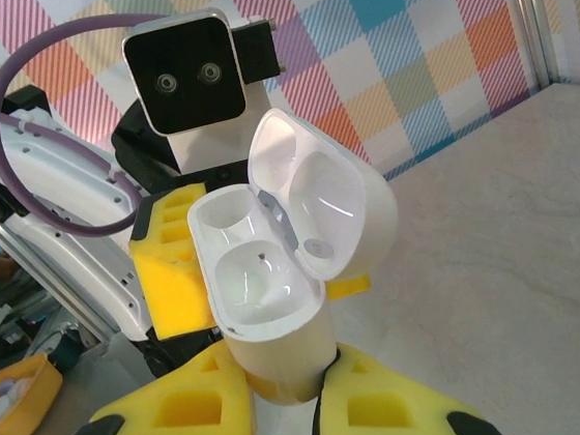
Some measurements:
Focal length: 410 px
**From this vantage point, how far off is point (551, 369)?**
About 369 mm from the camera.

**How far into the scene is point (257, 77), counting from the camera?**
It's about 176 mm away.

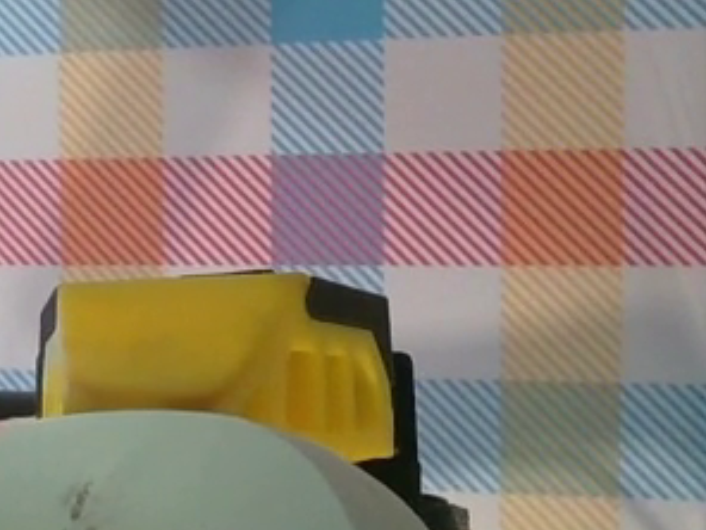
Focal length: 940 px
**From this vantage point, how far off is point (659, 438)?**
About 746 mm from the camera.

**How far into the scene is point (511, 464), counting from the camera?**
It's about 747 mm away.

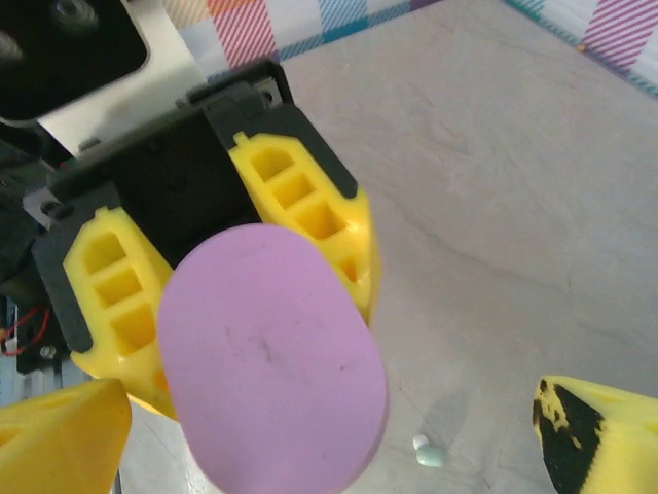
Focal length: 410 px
**From this vantage point, how far off is point (409, 356)?**
About 369 mm from the camera.

**How far into the scene is point (229, 330), counting from the camera?**
It's about 81 mm away.

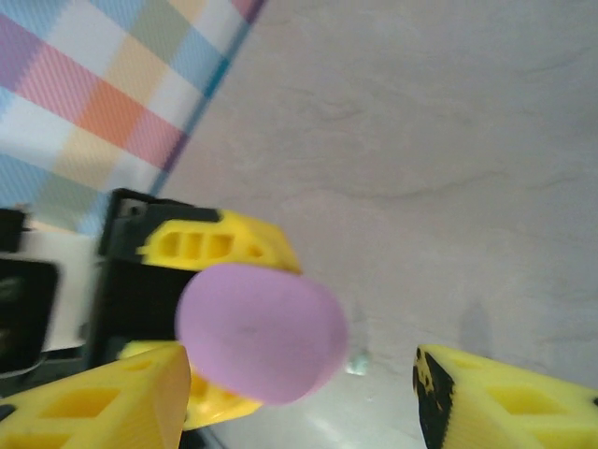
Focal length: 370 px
**From this vantage point, how far off is point (528, 207)?**
About 357 mm from the camera.

**How far into the scene is point (433, 305), counting from the camera?**
It's about 376 mm away.

